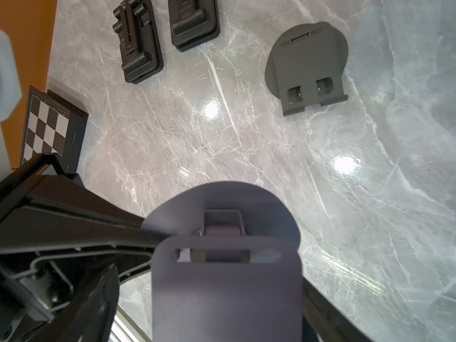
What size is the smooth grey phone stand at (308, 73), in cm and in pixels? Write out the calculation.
Actual span ≈ 8.9 cm
Edges: (296, 25), (316, 103)
Span in pixels = sqrt((316 - 296)^2 + (103 - 25)^2) = 81 px
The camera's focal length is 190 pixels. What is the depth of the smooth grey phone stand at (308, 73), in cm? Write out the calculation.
Depth = focal length * actual span / span in pixels = 190 * 8.9 / 81 = 20.9 cm
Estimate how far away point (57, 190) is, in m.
0.105
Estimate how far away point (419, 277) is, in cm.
19.9
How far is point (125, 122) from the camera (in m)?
0.364
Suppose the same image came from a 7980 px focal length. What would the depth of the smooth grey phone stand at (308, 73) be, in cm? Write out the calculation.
Depth = focal length * actual span / span in pixels = 7980 * 8.9 / 81 = 876.8 cm
